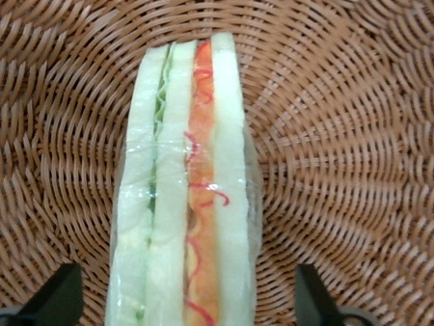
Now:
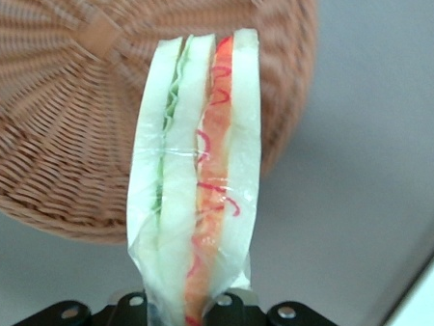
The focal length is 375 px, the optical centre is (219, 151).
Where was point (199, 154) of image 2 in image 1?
moved
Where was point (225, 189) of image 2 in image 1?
moved
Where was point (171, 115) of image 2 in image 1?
moved
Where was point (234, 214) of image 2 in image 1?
moved
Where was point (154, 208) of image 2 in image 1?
moved
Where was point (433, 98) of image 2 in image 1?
out of view
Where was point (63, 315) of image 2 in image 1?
on the gripper
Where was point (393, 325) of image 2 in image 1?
out of view
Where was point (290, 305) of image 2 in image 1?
on the gripper
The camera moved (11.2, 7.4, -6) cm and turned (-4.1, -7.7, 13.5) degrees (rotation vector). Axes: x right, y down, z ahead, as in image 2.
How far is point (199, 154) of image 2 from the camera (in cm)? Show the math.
Match in image 1: it moved, so can't triangulate
Depth: about 14.2 cm
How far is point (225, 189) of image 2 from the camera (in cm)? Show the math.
Match in image 1: it moved, so can't triangulate
Depth: about 13.6 cm
